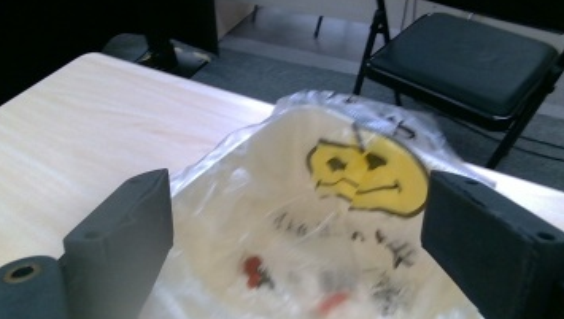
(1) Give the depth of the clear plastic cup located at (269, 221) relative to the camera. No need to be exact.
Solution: Not in this picture.
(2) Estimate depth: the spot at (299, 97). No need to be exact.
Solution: 24 centimeters.
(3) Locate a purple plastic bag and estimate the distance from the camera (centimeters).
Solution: No purple plastic bag in this image.
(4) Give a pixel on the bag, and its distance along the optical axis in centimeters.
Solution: (312, 248), 31 centimeters
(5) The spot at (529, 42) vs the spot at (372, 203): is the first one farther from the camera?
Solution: Yes.
